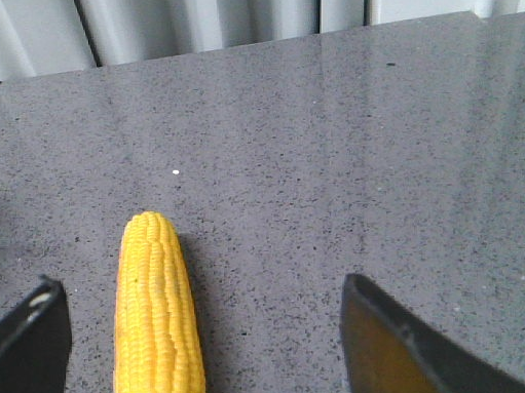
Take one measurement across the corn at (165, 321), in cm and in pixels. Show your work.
Physical span ≈ 4.9 cm
Edges: (114, 321), (196, 321)
Span in pixels = 196 - 114 = 82 px
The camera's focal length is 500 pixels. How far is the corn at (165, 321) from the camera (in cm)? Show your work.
Distance from the camera = focal length × physical span / span in pixels = 500 × 4.9 / 82 = 29.9 cm
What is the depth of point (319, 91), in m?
0.536
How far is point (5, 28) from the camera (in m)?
0.650
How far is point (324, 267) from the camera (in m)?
0.354
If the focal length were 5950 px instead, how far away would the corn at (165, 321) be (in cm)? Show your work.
Distance from the camera = focal length × physical span / span in pixels = 5950 × 4.9 / 82 = 355.5 cm
